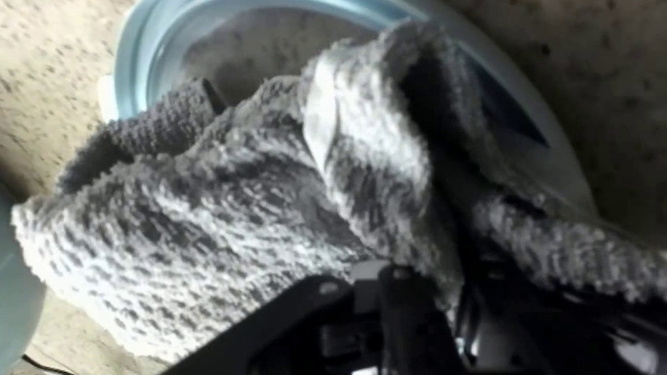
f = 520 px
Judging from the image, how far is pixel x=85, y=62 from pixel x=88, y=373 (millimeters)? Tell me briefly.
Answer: Straight line: 465 millimeters.
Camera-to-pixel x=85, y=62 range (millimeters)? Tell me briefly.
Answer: Close to 230 millimeters.
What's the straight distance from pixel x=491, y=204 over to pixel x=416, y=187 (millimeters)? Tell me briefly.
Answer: Roughly 19 millimeters in a straight line.
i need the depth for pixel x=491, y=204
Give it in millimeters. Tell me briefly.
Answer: It's 126 millimeters away.
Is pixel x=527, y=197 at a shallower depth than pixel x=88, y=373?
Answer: yes
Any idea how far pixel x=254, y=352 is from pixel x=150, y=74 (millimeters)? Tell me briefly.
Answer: I get 140 millimeters.
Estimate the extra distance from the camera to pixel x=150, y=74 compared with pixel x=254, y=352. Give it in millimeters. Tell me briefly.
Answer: By about 105 millimeters.
